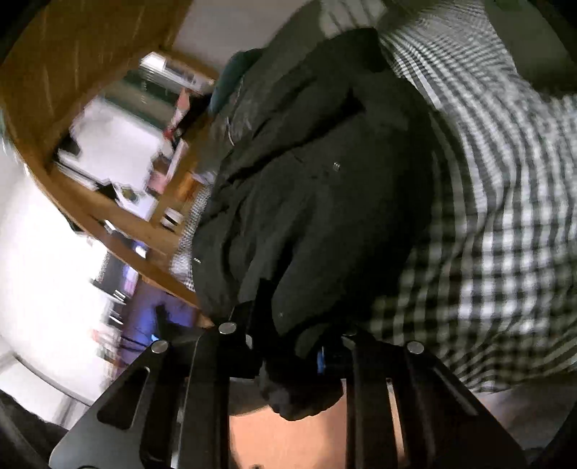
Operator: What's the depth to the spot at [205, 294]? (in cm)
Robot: 41.9
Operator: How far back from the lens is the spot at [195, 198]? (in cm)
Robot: 103.0
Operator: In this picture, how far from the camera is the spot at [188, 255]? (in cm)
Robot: 70.3
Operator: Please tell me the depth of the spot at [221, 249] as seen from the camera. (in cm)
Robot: 35.7
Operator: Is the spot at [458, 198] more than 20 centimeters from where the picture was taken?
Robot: No.
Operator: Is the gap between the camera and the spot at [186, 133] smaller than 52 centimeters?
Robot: No.
